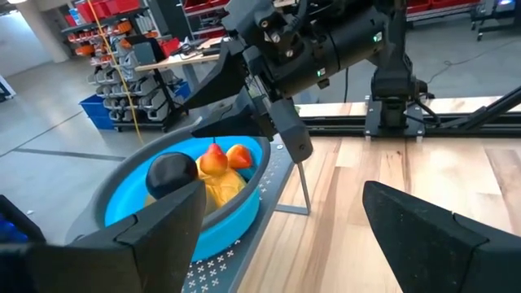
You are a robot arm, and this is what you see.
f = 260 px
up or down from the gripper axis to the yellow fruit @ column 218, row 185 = down
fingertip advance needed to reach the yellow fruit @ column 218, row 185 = 0.160 m
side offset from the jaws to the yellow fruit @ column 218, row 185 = left by 0.059 m
